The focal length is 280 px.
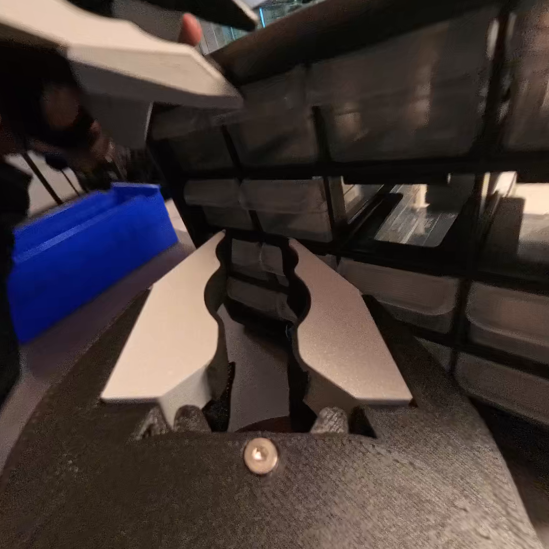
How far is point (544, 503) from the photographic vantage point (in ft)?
0.476

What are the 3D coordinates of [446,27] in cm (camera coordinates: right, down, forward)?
(4.5, -6.5, 7.3)

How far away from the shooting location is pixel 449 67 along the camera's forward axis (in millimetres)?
80

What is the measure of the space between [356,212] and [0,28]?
16.2 centimetres

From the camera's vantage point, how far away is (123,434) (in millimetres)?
56

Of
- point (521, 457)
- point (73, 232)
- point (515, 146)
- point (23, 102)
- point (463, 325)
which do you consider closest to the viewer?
point (515, 146)

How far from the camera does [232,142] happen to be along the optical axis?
15.4cm

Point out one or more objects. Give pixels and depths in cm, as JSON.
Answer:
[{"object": "drawers", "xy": [397, 102], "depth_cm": 9.4}]

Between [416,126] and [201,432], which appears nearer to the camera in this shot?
[201,432]

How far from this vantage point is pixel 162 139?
0.179m

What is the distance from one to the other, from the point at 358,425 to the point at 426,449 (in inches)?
0.54

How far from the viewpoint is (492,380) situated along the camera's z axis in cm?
14.2

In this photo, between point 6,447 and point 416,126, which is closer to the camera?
point 416,126

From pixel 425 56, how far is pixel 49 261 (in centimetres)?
43.6

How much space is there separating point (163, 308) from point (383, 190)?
130 millimetres

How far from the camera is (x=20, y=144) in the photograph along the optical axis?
0.525 feet

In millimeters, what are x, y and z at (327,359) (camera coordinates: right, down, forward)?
(14, 22, 75)

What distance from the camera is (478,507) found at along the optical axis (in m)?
0.052
